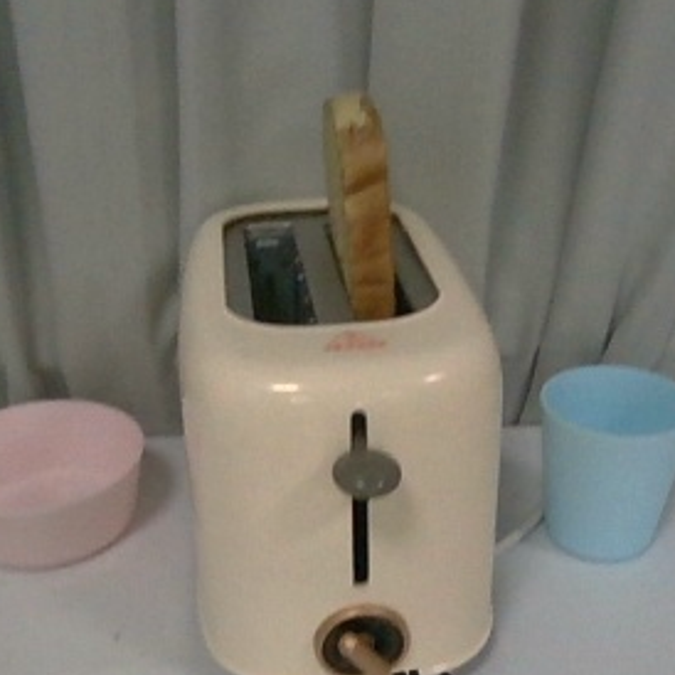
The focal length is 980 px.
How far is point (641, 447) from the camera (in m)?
0.473
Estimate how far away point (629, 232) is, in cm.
54.5
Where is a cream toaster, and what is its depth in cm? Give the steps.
Pixel: (343, 437)
Endpoints: (188, 445), (498, 445)
Span in pixels = 498 - 188 = 310 px
Actual span ≈ 12.3 cm
Distance = focal length · actual span / span in pixels = 980 · 12.3 / 310 = 38.9 cm
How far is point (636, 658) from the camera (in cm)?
45.8
